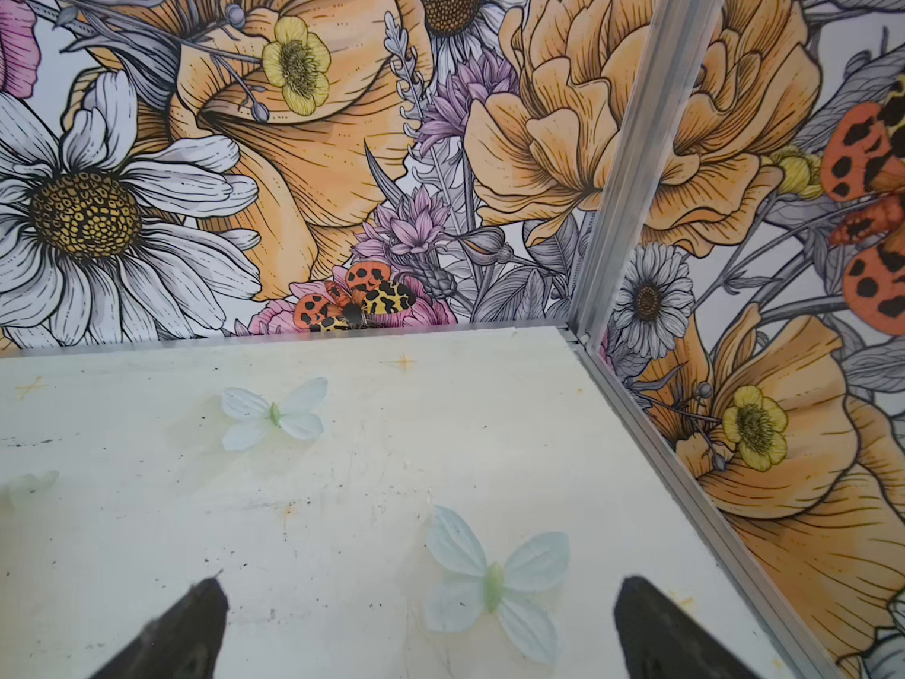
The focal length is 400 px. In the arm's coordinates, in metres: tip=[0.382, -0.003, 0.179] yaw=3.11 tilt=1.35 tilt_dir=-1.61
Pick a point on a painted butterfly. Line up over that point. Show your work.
Painted butterfly: at (495, 587)
Going straight down, the gripper lands: below the image
Error right in the image: about 0.057 m
Error up in the image: about 0.081 m
Image right, in the arm's axes = (cos(yaw), sin(yaw)) = (cos(3.11), sin(3.11)) = (-1.000, 0.032)
Image up, in the arm's axes = (-sin(yaw), cos(yaw)) = (-0.032, -1.000)
Move = error right * image right + error up * image up = 0.057 * (-1.000, 0.032) + 0.081 * (-0.032, -1.000) = (-0.060, -0.079) m
Target = tip + move = (0.382, -0.003) + (-0.060, -0.079) = (0.322, -0.082) m
Length of the move = sqrt((-0.060)^2 + (-0.079)^2) = 0.099 m
Lined up already (within 0.02 m)? 0.099 >= 0.02, so no
